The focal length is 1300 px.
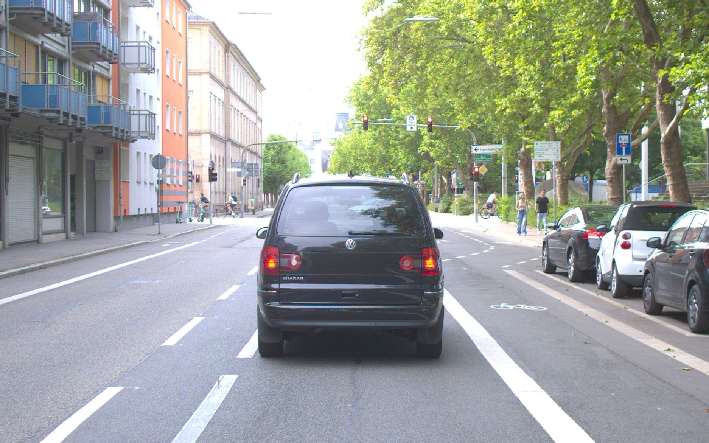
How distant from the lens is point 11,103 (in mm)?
30109

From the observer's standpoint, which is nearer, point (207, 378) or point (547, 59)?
point (207, 378)

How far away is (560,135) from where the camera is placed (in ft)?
180

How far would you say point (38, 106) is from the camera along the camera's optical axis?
35567mm

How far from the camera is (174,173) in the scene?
207ft

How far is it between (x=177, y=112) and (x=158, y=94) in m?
6.10

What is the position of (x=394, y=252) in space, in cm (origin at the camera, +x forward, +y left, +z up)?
(1136, -35, -27)

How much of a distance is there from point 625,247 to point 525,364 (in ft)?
28.5

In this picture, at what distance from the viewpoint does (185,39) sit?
68.7 meters

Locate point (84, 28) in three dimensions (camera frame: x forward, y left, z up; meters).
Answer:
(39.15, 8.16, 5.81)

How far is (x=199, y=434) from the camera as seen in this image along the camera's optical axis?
8366 mm

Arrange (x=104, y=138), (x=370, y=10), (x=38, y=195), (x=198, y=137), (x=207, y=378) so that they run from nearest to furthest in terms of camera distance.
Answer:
(x=207, y=378) → (x=38, y=195) → (x=104, y=138) → (x=370, y=10) → (x=198, y=137)

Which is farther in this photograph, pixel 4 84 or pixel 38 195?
pixel 38 195

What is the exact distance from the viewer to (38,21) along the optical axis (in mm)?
36571

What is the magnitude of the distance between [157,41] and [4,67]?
100 ft

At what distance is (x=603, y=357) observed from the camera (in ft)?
42.4

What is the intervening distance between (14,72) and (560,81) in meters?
28.9

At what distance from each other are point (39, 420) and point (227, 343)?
4.85m

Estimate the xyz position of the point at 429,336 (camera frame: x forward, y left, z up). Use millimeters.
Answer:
(11724, -678, -1036)

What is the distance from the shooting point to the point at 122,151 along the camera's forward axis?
168 ft

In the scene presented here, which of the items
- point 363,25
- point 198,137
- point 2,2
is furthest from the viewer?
point 198,137

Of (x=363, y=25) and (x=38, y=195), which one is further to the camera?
(x=363, y=25)

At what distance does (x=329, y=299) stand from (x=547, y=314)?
701cm
